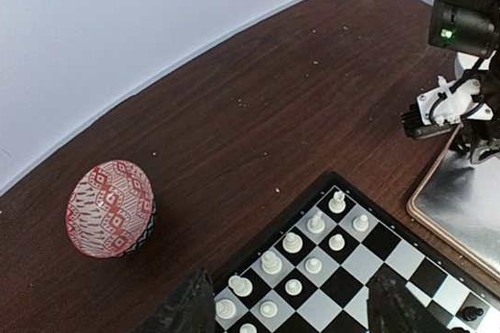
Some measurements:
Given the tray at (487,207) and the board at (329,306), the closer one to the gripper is the board.
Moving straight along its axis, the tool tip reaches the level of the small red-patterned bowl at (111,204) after twenty centimetres.
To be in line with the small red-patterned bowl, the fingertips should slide twenty-two centimetres left.
